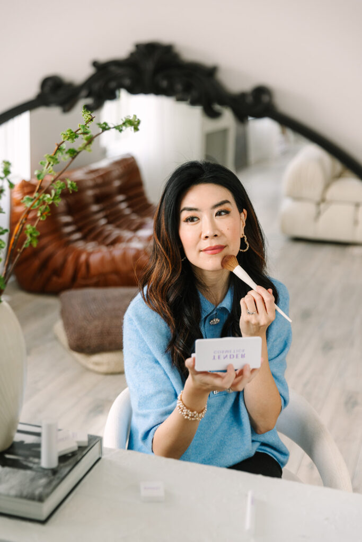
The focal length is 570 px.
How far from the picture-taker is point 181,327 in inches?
47.4

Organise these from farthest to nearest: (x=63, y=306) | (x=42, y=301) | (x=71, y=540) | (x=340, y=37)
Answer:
(x=42, y=301) > (x=63, y=306) > (x=340, y=37) > (x=71, y=540)

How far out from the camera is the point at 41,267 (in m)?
3.45

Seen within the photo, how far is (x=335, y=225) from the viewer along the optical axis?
182 inches

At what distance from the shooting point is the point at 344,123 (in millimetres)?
1654

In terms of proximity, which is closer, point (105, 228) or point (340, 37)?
point (340, 37)

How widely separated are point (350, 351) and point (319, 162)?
5.71ft

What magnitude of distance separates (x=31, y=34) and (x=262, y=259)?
3.97 feet

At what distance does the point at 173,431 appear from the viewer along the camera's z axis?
3.49 ft

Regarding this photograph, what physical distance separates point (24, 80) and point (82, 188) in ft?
6.21

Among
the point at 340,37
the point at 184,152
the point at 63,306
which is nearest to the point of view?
the point at 340,37

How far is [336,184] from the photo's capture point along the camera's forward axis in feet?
14.2

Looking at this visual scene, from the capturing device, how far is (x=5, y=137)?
3.67 meters

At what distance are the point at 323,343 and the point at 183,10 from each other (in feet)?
6.08

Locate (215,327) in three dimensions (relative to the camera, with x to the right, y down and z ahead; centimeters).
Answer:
(8, 13, 127)

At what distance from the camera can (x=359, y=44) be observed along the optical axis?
154cm

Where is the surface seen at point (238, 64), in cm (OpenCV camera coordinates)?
(17, -62, 172)

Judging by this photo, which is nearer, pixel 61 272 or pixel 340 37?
pixel 340 37

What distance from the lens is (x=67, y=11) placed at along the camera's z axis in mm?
1839

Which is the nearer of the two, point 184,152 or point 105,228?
point 105,228

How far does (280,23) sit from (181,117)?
13.4 ft

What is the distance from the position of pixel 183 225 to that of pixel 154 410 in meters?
0.38

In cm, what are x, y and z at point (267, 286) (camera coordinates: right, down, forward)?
(19, 4, 129)
